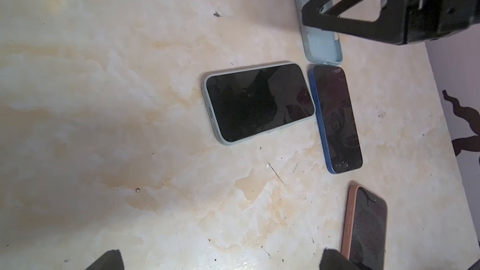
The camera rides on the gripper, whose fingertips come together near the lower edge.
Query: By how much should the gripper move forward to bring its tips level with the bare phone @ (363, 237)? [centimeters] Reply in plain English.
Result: Depth-wise, along the approach, the bare phone @ (363, 237) lies in front of the fingers by 13.7 cm.
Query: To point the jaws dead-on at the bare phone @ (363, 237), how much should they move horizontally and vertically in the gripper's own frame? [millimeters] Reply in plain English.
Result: In the gripper's own frame, pointing the fingers straight at the bare phone @ (363, 237) calls for a shift of 196 mm to the right and 145 mm down.
